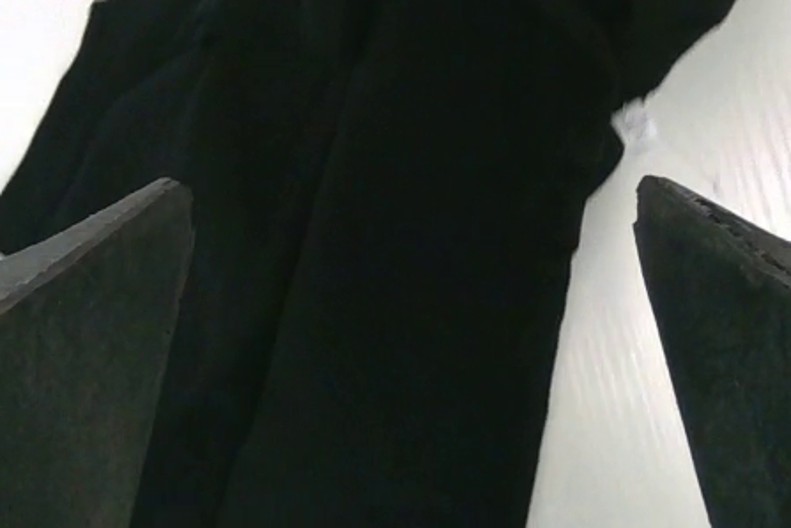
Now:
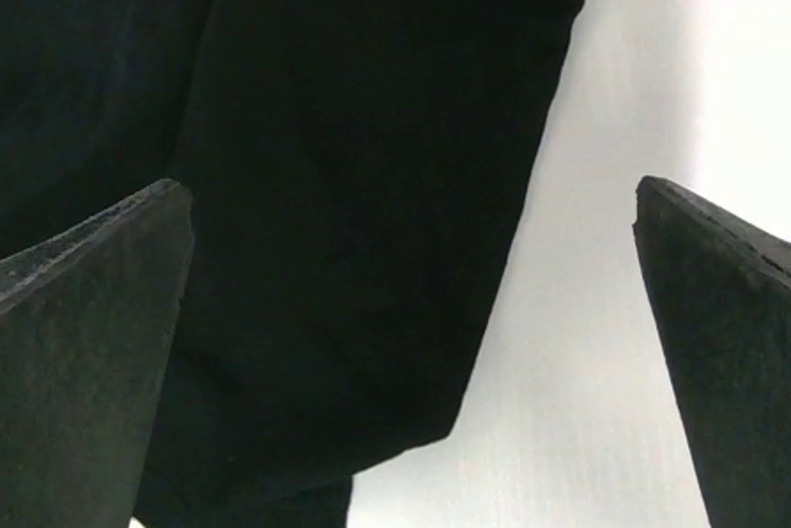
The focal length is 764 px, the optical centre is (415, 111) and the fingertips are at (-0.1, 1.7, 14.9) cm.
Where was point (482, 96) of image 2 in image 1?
[506, 326]
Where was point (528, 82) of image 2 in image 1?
[543, 306]
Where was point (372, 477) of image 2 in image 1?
out of view
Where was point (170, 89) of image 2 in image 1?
[249, 348]
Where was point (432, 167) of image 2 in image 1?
[472, 388]
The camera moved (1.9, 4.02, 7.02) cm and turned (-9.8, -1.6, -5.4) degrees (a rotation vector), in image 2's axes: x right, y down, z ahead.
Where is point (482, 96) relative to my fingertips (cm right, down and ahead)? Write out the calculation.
Match in image 1: (506, 326)
Lens distortion: small
Without the rotation = (506, 326) rotated by (9.8, 1.6, 5.4) degrees = (510, 199)
Parallax in y = 199 - 96 = 103 px
Pixels from centre = 199 - 111 = 88 px
Depth = (focal length * move down - pixels from centre * move ahead) / parallax = (764 * 4.02 - 88 * 7.02) / 103 = (3071.28 - 617.76) / 103 = 2453.52 / 103 = 23.8 cm
Right of the camera = (x - centre x) * depth / focal length = (482 - 415) * 23.8 / 764 = 2.1 cm
Down from the camera = (y - centre y) * depth / focal length = (96 - 111) * 23.8 / 764 = -0.5 cm
Offset = (right, down, depth) - fingertips = (2.1, -0.5, 23.8) - (-0.1, 1.7, 14.9) = (2.2, -2.2, 8.9) cm
Between the fingers? no
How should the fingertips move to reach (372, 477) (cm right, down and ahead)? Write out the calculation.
Match in image 1: out of view, so can't triangulate
Depth ≈ 27.1 cm
Right of the camera = (x - centre x) * depth / focal length = (372 - 415) * 27.1 / 764 = -1.5 cm
Down from the camera = (y - centre y) * depth / focal length = (477 - 111) * 27.1 / 764 = 13.0 cm
Offset = (right, down, depth) - fingertips = (-1.5, 13.0, 27.1) - (-0.1, 1.7, 14.9) = (-1.4, 11.3, 12.2) cm
Between the fingers? no
